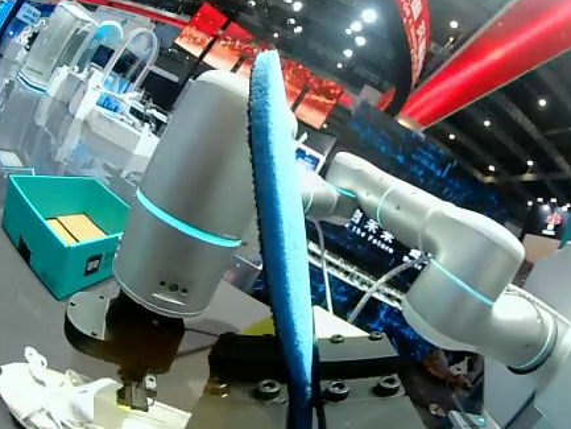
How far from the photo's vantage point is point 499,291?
273 millimetres

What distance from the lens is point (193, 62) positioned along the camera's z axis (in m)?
5.593

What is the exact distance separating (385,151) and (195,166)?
2.420 metres

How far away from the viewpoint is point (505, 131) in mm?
4789

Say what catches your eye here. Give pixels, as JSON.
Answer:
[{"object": "insole", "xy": [280, 287]}]

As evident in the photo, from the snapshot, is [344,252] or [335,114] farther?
[335,114]

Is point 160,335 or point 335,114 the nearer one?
point 160,335

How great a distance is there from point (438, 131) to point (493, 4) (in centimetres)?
384.2

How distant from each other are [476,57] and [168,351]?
15.914 feet

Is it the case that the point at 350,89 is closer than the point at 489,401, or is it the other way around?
the point at 489,401

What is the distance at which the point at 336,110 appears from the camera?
601.0cm

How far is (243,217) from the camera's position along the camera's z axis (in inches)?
7.92

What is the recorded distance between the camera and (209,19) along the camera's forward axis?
5436 mm

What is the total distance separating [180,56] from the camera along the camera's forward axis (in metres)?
5.531

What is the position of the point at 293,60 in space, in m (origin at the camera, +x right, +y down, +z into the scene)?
(0.110, -3.635, 5.889)

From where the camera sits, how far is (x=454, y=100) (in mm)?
4083

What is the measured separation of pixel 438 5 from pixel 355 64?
103.38 inches

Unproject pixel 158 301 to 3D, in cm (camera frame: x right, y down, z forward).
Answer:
(-9.5, 6.4, 18.5)
